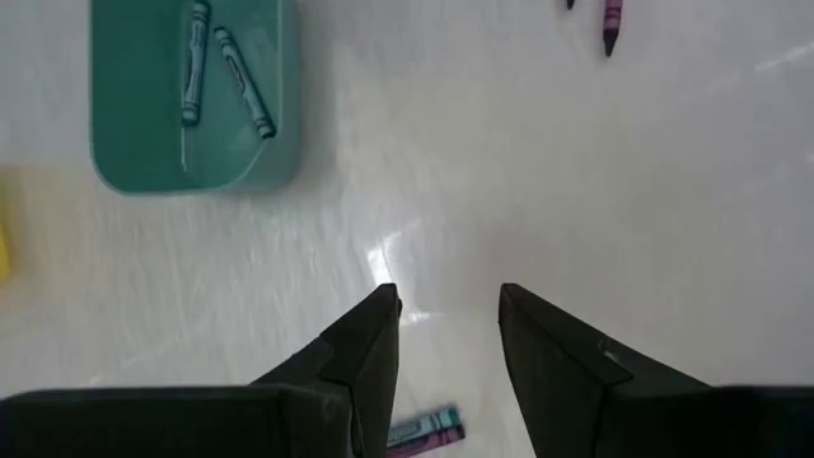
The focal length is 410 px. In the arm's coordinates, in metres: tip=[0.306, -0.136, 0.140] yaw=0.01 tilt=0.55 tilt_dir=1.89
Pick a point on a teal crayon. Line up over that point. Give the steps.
Teal crayon: pixel (425, 430)
Going straight down, the gripper lands at: (471, 306)
Offset right in the picture ≈ -0.028 m
Offset up in the picture ≈ -0.069 m
Picture right, in the arm's axes = (cos(yaw), sin(yaw)) = (cos(0.01), sin(0.01)) = (1.000, 0.010)
Picture up, in the arm's axes = (-sin(yaw), cos(yaw)) = (-0.010, 1.000)
Move = offset right × picture right + offset up × picture up = -0.028 × (1.000, 0.010) + (-0.069) × (-0.010, 1.000) = (-0.027, -0.069) m
Target = tip + move = (0.306, -0.136) + (-0.027, -0.069) = (0.279, -0.205) m
Distance to move = √((-0.027)² + (-0.069)²) = 0.074 m
Lined up before moving (within 0.02 m)? 0.074 ≥ 0.02, so no
